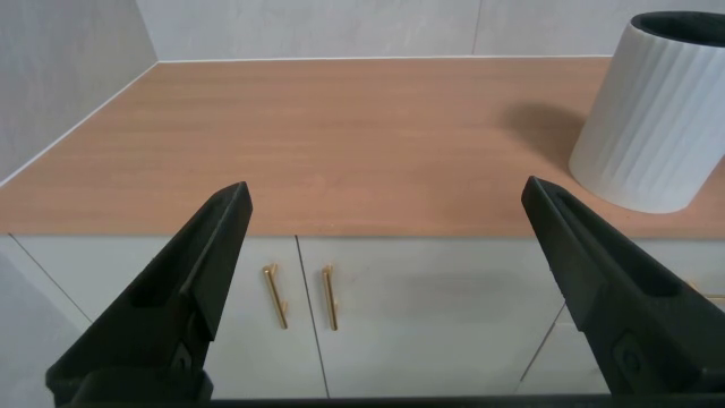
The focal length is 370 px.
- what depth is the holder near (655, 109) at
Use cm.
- 39.5 centimeters
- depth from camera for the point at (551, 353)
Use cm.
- 70.6 centimeters
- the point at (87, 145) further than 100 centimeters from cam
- No
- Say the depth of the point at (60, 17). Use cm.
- 63.3 centimeters
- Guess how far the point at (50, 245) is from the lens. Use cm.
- 51.4 centimeters
